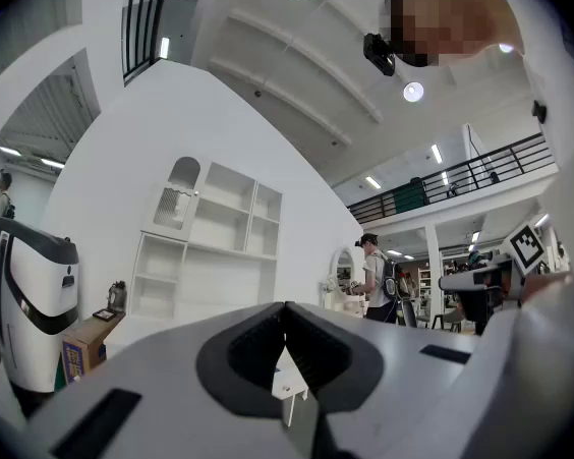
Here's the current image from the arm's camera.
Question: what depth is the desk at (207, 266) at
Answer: around 3.7 feet

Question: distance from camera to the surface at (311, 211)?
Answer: around 6.4 feet

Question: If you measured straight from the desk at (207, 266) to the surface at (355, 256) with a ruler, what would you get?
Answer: around 7.0 feet

